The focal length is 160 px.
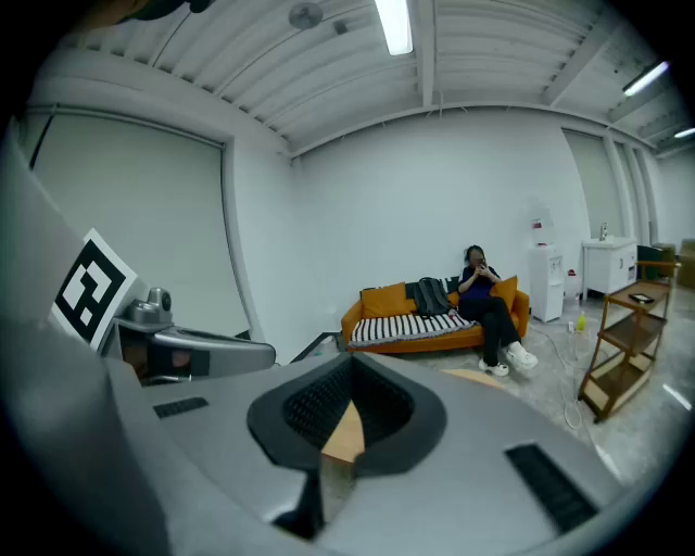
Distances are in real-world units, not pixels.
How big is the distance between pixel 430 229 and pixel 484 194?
30.38 inches

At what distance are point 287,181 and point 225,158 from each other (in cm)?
84.9

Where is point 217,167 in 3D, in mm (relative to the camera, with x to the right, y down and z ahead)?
(-1348, -1084, 1195)

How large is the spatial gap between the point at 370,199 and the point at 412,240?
0.699m

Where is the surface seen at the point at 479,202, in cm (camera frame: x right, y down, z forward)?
(142.8, -80.6, 145.3)

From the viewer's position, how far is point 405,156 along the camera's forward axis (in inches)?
64.73

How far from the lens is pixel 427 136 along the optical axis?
1510mm

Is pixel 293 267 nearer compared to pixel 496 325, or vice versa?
pixel 496 325

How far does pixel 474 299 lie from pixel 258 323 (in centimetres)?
191.5

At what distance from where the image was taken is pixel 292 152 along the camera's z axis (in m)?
1.975

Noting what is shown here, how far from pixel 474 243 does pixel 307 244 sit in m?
2.077

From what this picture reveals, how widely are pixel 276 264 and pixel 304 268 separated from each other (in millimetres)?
465

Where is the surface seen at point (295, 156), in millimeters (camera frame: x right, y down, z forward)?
(-829, -1772, 2068)

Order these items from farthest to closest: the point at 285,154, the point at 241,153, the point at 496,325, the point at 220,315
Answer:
the point at 285,154 → the point at 241,153 → the point at 220,315 → the point at 496,325

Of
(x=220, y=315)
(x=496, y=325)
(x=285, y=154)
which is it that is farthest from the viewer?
(x=285, y=154)

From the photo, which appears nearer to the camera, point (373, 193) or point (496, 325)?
point (496, 325)

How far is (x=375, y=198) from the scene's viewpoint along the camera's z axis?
1840 millimetres

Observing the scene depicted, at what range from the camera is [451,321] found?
49.54 inches

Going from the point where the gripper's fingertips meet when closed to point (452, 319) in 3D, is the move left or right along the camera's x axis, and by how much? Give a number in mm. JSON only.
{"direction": "right", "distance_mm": 900}

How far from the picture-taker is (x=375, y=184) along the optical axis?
71.39 inches

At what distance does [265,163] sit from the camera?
1.610 metres

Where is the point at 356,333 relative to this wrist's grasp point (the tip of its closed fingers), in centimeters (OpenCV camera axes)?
(6.0, 50.1, 136.8)

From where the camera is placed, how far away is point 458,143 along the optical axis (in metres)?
1.403

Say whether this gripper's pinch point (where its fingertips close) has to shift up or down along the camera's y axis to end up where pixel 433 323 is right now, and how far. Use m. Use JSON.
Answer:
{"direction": "down", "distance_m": 0.377}

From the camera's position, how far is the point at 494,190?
1.362 metres

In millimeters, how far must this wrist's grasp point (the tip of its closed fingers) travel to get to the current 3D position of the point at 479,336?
1513

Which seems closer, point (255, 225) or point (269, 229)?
point (255, 225)
